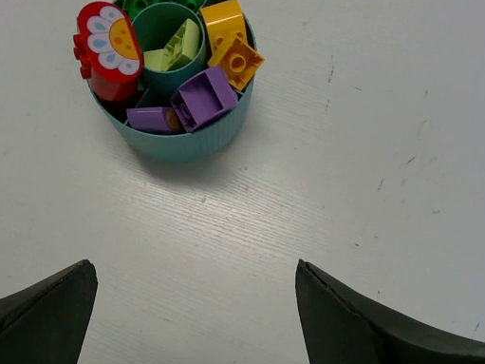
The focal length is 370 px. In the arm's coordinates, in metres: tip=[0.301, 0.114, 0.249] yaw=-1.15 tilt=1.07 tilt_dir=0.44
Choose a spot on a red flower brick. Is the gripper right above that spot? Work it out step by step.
Red flower brick: at (108, 49)
Where the gripper would land: (212, 287)
Error right in the image ≈ -0.073 m
Error up in the image ≈ 0.165 m
Image right, in the arm's axes = (cos(yaw), sin(yaw)) = (cos(-1.15), sin(-1.15)) = (0.408, -0.913)
Image up, in the arm's axes = (-sin(yaw), cos(yaw)) = (0.913, 0.408)
Move = error right × image right + error up × image up = -0.073 × (0.408, -0.913) + 0.165 × (0.913, 0.408) = (0.121, 0.134) m
Target = tip + move = (0.301, 0.114) + (0.121, 0.134) = (0.422, 0.248) m
Distance to move = √(0.121² + 0.134²) = 0.181 m
Lined up (within 0.02 m)? 0.181 ≥ 0.02, so no
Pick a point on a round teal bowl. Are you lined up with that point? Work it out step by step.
Round teal bowl: at (192, 145)
Where the gripper would land: (212, 287)
Error right in the image ≈ -0.018 m
Error up in the image ≈ 0.122 m
Image right, in the arm's axes = (cos(yaw), sin(yaw)) = (cos(-1.15), sin(-1.15)) = (0.408, -0.913)
Image up, in the arm's axes = (-sin(yaw), cos(yaw)) = (0.913, 0.408)
Move = error right × image right + error up × image up = -0.018 × (0.408, -0.913) + 0.122 × (0.913, 0.408) = (0.104, 0.066) m
Target = tip + move = (0.301, 0.114) + (0.104, 0.066) = (0.405, 0.180) m
Distance to move = √(0.104² + 0.066²) = 0.123 m
Lined up (within 0.02 m)? 0.123 ≥ 0.02, so no
